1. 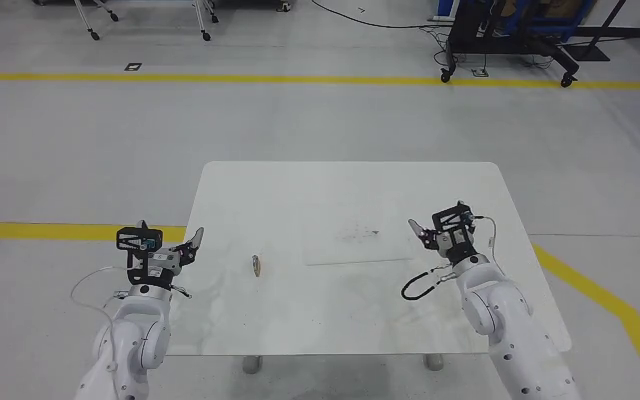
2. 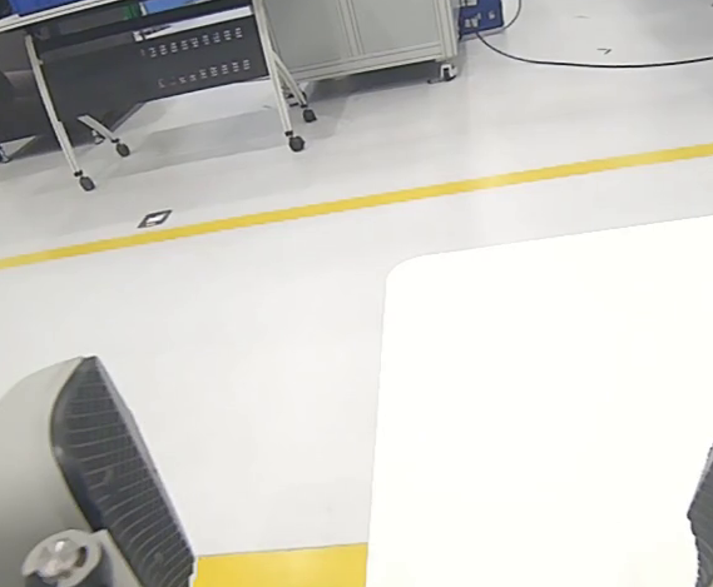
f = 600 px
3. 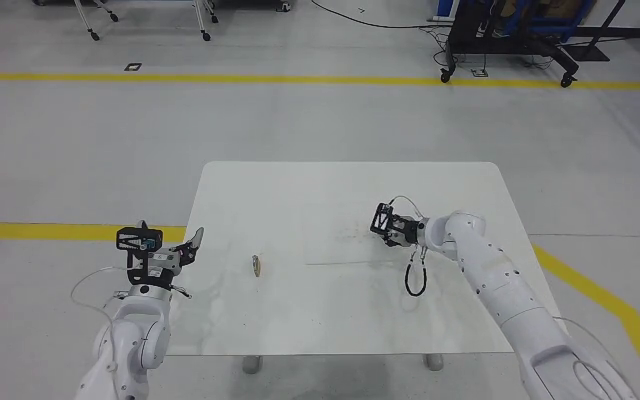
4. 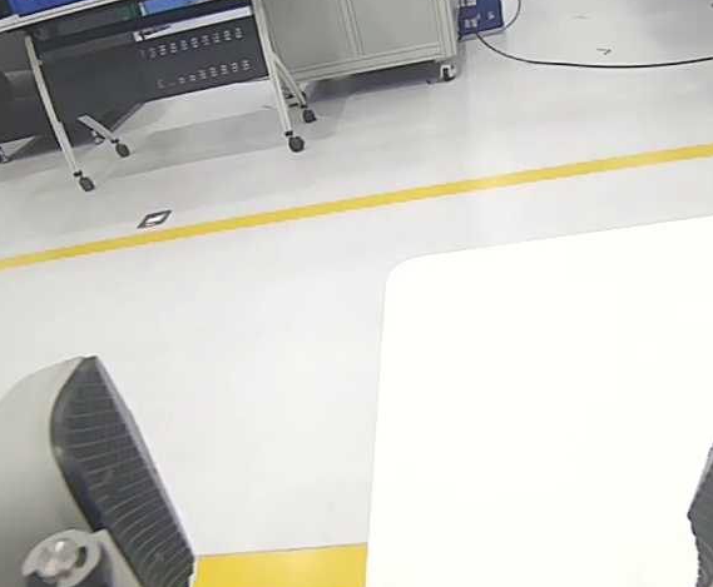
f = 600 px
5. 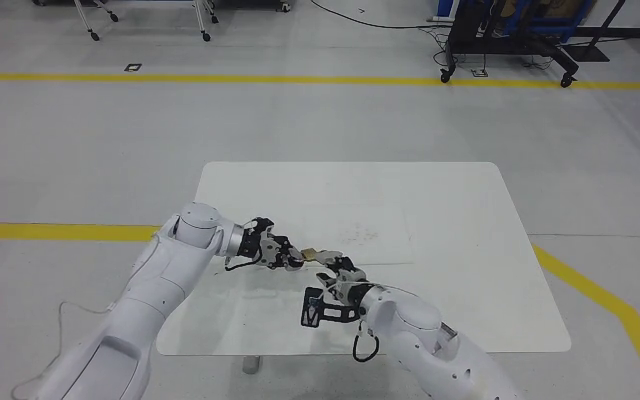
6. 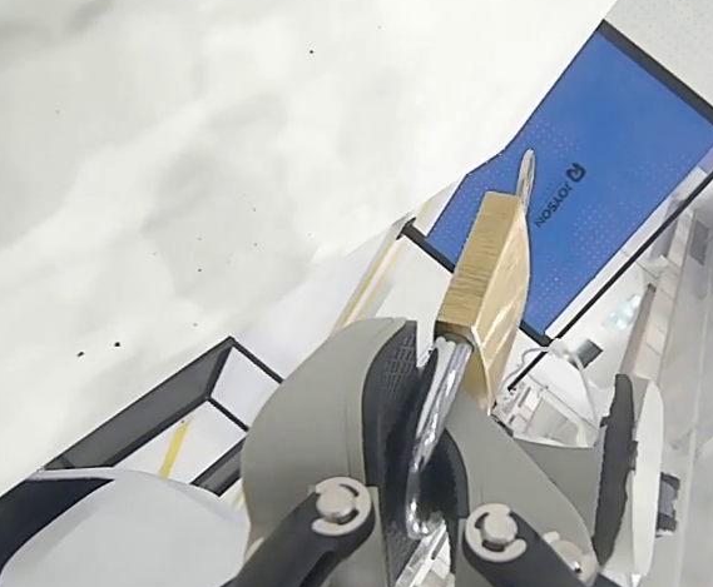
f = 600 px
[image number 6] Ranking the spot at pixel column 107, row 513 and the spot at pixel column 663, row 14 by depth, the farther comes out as the spot at pixel column 663, row 14.
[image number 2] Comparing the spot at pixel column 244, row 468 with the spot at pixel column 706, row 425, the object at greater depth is the spot at pixel column 244, row 468.
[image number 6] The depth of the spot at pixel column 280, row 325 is 3.38 meters.
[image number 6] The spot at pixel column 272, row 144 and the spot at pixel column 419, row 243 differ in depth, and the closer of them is the spot at pixel column 272, row 144.
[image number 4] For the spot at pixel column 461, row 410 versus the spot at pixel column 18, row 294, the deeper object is the spot at pixel column 18, row 294.
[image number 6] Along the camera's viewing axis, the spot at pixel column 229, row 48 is 0.18 meters out.
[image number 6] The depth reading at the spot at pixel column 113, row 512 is 0.47 meters.
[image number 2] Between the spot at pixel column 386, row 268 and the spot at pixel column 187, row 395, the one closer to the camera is the spot at pixel column 187, row 395.
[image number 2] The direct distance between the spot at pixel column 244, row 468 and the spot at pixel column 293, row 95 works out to 2.18 meters.
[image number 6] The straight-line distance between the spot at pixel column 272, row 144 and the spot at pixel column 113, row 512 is 0.36 meters.
